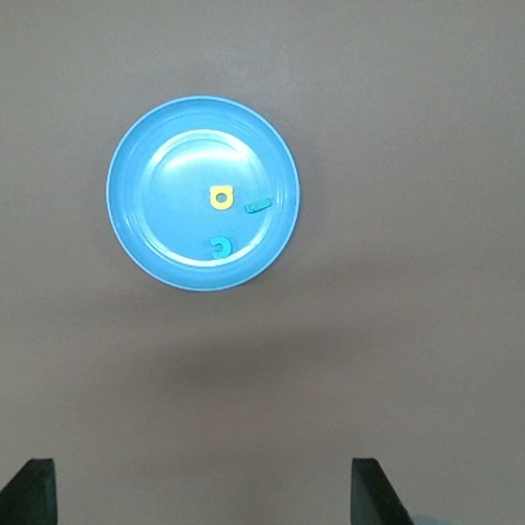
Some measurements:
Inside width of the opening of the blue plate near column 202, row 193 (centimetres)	18.7 centimetres
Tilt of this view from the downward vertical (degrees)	10°
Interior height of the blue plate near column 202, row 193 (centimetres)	1.5 centimetres
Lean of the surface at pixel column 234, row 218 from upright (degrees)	90°
